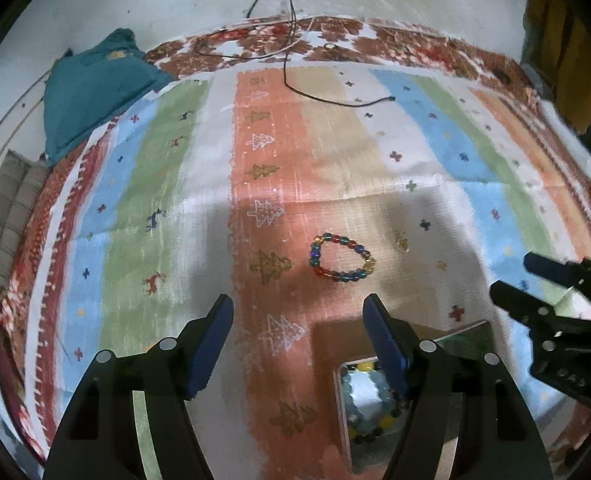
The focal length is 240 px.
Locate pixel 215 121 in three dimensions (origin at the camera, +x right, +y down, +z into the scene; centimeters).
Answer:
(-13.8, -20.2, 35.6)

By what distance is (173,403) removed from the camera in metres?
0.05

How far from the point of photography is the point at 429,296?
0.22 meters

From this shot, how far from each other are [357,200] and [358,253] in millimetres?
71

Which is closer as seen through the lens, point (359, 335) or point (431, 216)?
point (359, 335)

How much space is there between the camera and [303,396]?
17.7 cm

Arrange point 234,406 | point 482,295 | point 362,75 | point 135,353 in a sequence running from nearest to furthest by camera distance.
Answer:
1. point 234,406
2. point 135,353
3. point 482,295
4. point 362,75

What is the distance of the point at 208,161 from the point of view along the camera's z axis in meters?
0.31

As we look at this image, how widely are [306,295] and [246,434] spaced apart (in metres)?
0.15

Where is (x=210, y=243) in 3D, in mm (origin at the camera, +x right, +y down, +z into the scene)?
(-93, 4, 251)

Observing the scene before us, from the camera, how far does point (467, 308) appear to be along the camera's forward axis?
0.687 ft

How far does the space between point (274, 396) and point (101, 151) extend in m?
0.53

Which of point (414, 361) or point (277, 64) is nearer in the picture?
point (414, 361)

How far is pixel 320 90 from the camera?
1.304 feet

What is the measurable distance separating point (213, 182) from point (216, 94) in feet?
0.84

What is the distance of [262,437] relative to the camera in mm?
154

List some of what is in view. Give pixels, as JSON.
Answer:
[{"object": "black cable", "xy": [341, 104]}, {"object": "striped cushion", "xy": [6, 199]}, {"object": "floral blanket", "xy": [410, 42]}, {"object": "small gold ring", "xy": [402, 245]}, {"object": "teal cloth", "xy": [95, 95]}, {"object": "metal tin", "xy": [340, 394]}]

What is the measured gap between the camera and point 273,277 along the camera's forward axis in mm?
233
